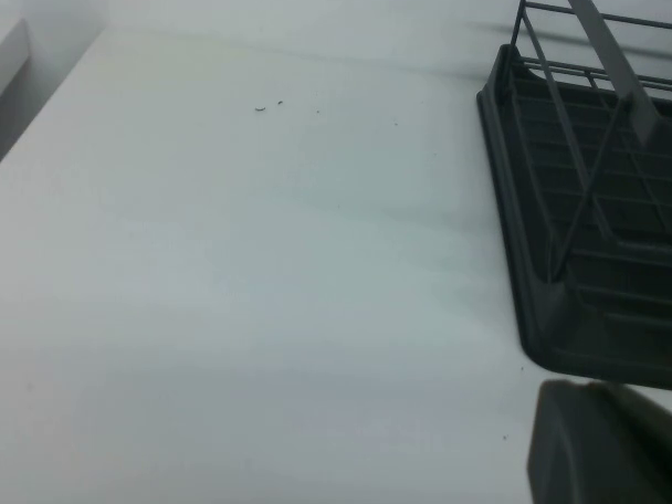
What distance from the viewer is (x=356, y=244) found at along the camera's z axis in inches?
16.50

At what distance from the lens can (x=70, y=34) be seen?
2.001ft

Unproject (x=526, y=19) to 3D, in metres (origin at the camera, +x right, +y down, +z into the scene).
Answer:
(0.153, -0.187, 0.552)

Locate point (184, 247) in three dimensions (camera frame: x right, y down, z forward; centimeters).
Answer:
(-8.8, -0.3, 39.0)

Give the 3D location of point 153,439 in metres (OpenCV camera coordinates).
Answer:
(-0.079, 0.081, 0.289)

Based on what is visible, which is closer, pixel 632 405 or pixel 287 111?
pixel 632 405

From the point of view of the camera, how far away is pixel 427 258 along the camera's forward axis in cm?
42.0

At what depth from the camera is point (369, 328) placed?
0.363m

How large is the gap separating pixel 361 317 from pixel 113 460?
0.489 feet

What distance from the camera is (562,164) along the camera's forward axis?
485mm

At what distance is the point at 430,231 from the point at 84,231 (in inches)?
8.42

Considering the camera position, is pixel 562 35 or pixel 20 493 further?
pixel 562 35

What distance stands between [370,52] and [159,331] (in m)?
0.376

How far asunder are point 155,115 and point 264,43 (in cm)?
15.9

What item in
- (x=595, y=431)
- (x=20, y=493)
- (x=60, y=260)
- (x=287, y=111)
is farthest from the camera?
(x=287, y=111)

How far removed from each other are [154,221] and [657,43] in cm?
46.0

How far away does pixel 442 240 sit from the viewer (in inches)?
17.20

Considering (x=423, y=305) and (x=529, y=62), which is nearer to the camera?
(x=423, y=305)

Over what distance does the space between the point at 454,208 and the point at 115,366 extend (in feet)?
0.837

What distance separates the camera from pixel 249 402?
312 millimetres

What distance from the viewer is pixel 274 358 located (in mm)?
335

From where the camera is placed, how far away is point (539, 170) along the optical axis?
47.0 cm

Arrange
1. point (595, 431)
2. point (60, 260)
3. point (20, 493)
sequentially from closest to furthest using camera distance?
point (595, 431), point (20, 493), point (60, 260)
